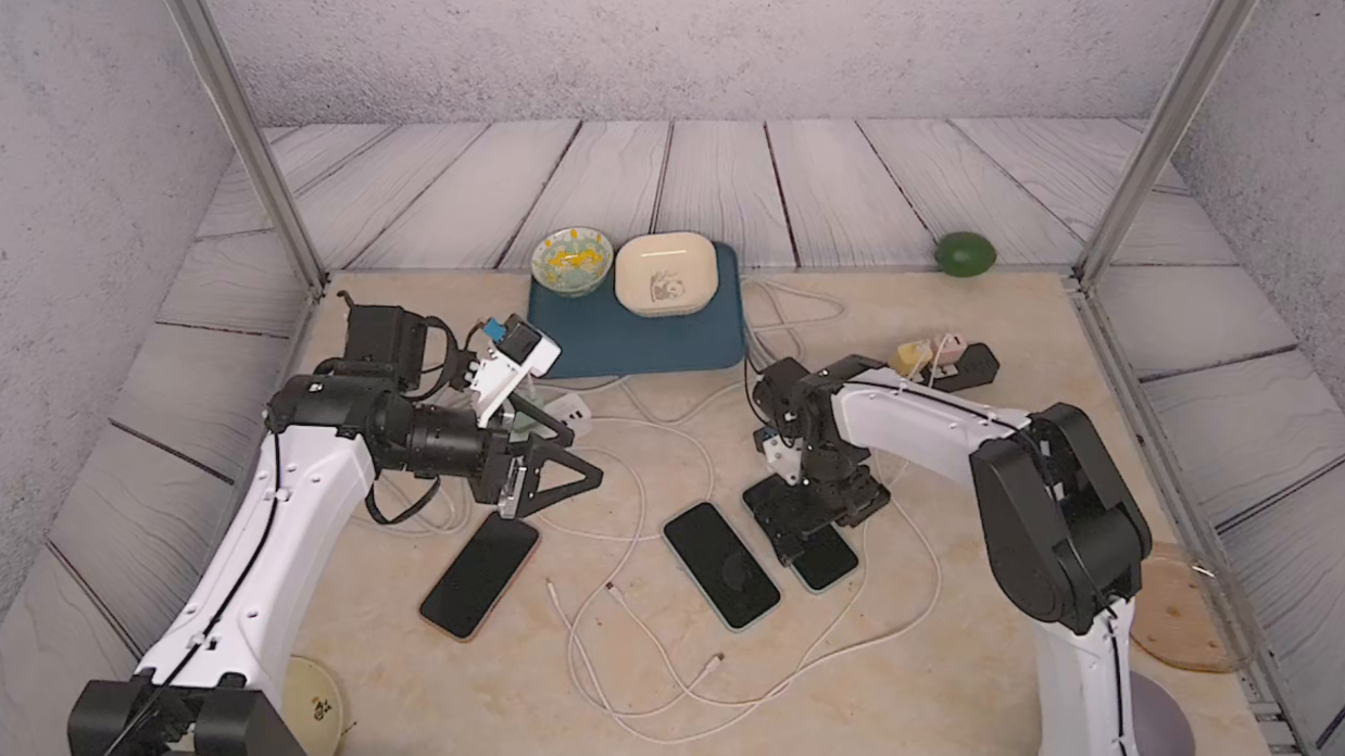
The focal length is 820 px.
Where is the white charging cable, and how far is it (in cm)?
(591, 647), 87.3 cm
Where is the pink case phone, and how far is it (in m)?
(464, 595), 0.908 m
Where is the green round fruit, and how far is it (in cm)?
(960, 253), 120.3 cm
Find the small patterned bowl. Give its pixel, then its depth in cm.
(566, 262), 121.1 cm
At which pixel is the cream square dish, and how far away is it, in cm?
(658, 273), 119.4 cm
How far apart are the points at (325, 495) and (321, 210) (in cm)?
78.1
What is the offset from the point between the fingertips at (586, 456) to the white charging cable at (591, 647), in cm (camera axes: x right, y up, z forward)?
-0.7, -22.5, 14.4
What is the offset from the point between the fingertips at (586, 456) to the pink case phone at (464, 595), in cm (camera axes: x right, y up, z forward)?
-15.0, -18.1, 17.9
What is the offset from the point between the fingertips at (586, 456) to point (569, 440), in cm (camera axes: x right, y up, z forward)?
-1.9, 0.9, 4.2
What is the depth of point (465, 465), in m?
0.664
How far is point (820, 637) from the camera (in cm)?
87.8
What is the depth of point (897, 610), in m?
0.893
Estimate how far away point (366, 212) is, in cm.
119.1
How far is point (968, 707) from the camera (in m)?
0.831
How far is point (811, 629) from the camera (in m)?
0.886
